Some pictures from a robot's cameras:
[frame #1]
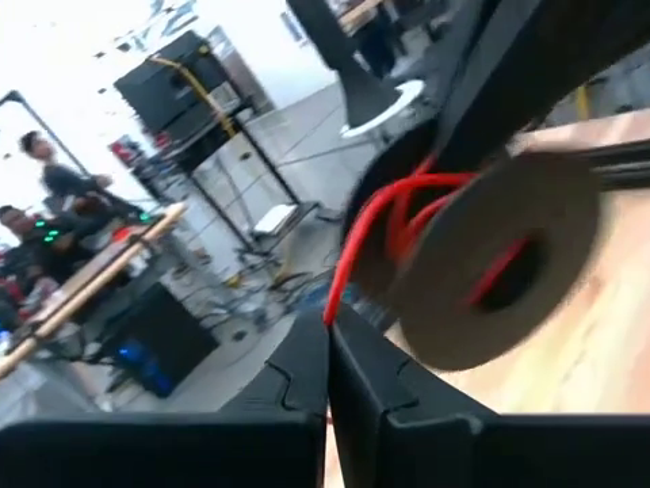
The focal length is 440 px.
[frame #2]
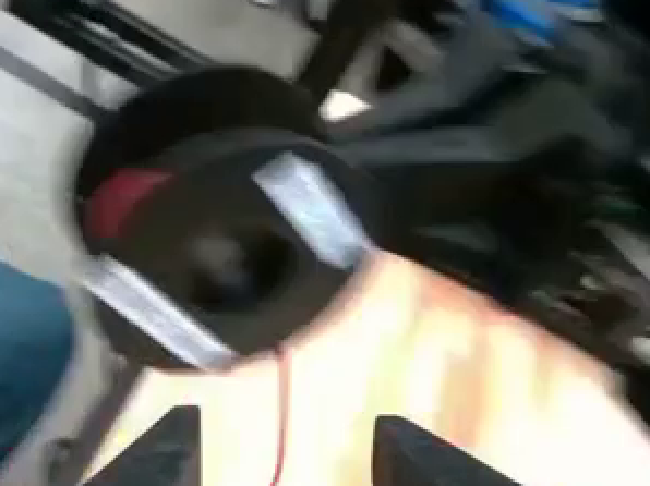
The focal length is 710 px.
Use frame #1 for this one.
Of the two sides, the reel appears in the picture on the right.
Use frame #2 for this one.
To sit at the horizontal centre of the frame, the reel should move right.
